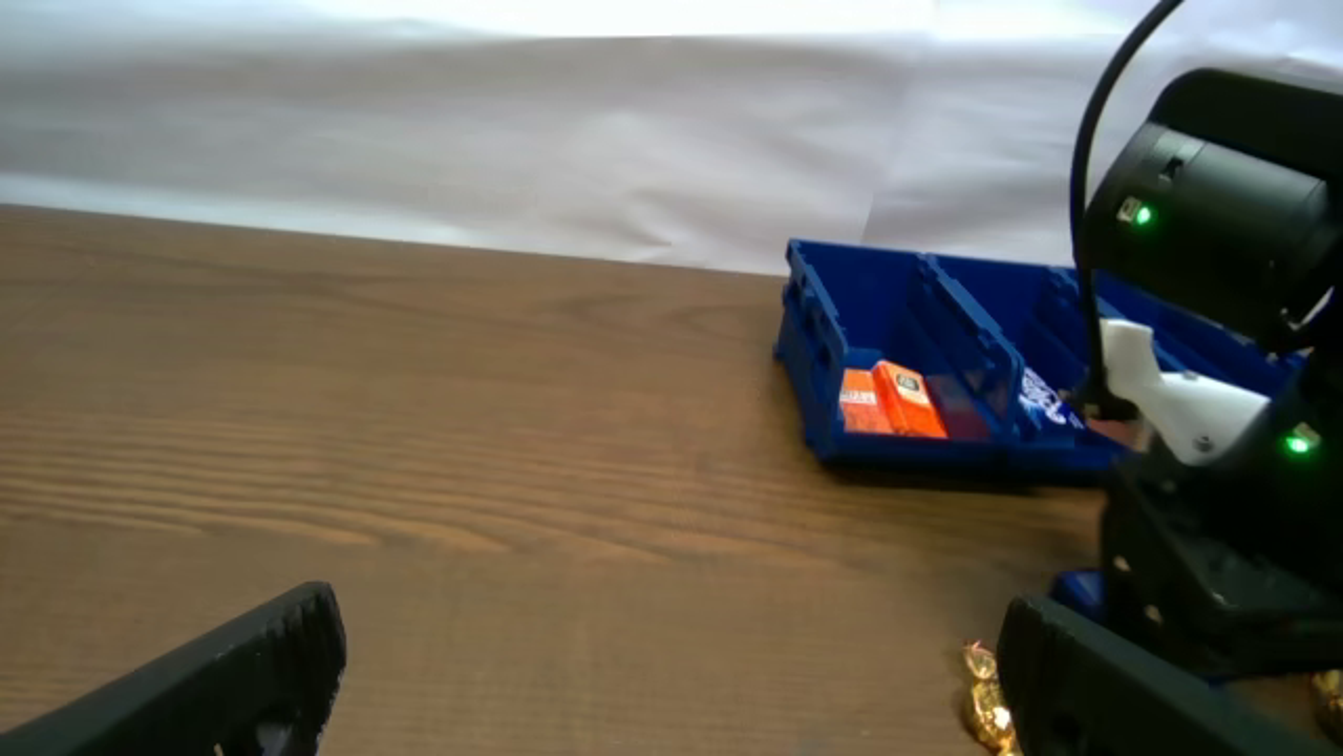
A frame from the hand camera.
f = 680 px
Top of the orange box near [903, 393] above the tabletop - 40 mm
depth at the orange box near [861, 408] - 401 mm
